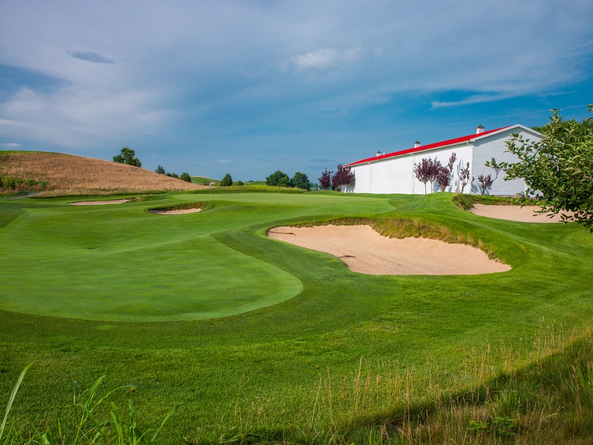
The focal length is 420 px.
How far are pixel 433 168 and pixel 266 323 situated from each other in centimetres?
3995

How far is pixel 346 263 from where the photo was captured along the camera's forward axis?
45.8 ft

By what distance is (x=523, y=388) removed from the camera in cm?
422

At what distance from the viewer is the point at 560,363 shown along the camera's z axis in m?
4.84

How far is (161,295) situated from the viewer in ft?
26.3

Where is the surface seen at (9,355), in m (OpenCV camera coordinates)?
(-3.38, 1.57, 4.92)

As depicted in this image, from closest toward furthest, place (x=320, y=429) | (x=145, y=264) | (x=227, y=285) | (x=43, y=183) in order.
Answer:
1. (x=320, y=429)
2. (x=227, y=285)
3. (x=145, y=264)
4. (x=43, y=183)

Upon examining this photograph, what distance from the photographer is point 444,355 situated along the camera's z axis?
551 centimetres

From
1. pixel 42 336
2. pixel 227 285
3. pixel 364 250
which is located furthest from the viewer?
pixel 364 250

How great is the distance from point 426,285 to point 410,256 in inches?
264

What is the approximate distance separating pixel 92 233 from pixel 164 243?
6.65 meters

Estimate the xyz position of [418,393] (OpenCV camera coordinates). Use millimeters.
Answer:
(1250, 1742, 4270)

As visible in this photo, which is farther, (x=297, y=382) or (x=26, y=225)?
(x=26, y=225)

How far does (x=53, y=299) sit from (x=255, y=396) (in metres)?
5.09

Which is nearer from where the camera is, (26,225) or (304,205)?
(26,225)

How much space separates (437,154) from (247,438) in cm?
4538

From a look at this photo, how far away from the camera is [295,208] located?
27812 millimetres

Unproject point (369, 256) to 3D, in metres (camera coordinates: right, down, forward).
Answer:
(2.71, 1.26, 15.59)

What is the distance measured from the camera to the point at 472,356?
5.41m

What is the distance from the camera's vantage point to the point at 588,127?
651 centimetres

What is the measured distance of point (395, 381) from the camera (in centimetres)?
442

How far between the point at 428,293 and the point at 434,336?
105 inches

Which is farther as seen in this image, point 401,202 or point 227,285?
point 401,202
